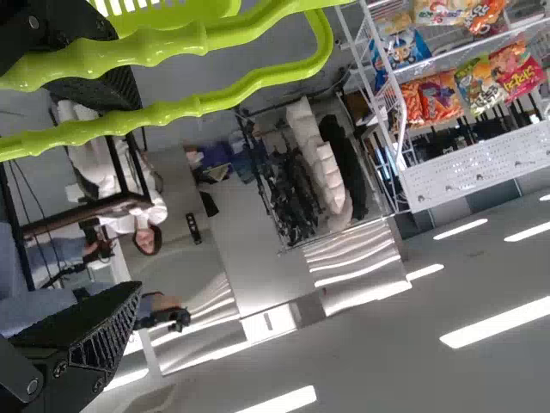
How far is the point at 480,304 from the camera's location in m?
3.429

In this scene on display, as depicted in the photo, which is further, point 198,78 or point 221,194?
point 221,194

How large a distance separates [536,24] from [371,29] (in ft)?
2.022

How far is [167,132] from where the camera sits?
11.443 feet

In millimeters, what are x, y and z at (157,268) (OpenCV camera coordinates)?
(-1306, 725, 3772)

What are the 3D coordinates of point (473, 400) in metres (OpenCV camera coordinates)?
(1.239, 1.231, 2.084)

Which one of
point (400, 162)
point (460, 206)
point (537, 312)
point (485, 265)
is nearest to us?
point (400, 162)

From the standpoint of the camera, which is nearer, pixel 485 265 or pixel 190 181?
pixel 190 181

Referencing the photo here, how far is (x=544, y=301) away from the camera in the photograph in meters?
2.861

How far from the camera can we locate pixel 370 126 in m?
3.968

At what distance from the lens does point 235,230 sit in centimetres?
510.2

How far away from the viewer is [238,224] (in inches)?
200.86

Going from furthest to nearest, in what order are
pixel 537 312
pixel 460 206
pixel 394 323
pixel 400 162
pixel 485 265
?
pixel 460 206, pixel 485 265, pixel 394 323, pixel 537 312, pixel 400 162

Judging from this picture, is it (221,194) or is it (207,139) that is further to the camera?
(221,194)

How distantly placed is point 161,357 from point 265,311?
1291 millimetres

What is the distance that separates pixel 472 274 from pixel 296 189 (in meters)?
2.792

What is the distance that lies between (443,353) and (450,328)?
0.498 meters

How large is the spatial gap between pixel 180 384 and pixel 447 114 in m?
4.186

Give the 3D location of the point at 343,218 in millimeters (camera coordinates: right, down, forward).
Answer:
(668, 152, 3276)

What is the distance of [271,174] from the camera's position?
3.331 meters

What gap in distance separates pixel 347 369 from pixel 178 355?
189.8cm

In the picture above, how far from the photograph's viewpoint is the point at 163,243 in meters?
3.788

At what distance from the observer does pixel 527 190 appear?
805.1 cm
